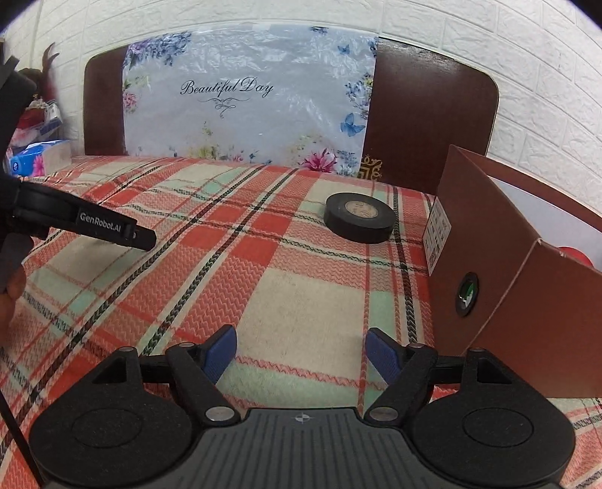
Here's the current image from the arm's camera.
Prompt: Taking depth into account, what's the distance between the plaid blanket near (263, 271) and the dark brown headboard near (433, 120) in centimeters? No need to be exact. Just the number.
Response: 34

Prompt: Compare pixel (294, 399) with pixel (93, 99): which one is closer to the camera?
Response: pixel (294, 399)

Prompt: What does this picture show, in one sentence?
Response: It shows a bed with a red, cream and green plaid cover, with a round black object and a brown box on it, seen past the dark fingers of my gripper.

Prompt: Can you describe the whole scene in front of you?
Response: I'm looking across a plaid-covered bed, with a round black object near the middle and an open brown box on the right. Behind them is a dark brown headboard partly covered by a floral sheet reading "Beautiful Day", against a white brick-patterned wall. At the left, a hand is holding a black device, and my gripper's dark fingers are at the bottom.

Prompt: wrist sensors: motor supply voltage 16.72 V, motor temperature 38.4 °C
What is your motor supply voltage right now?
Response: 16.72 V

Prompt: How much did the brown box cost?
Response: I can't tell from the photo.

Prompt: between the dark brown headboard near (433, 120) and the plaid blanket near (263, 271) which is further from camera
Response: dark brown headboard

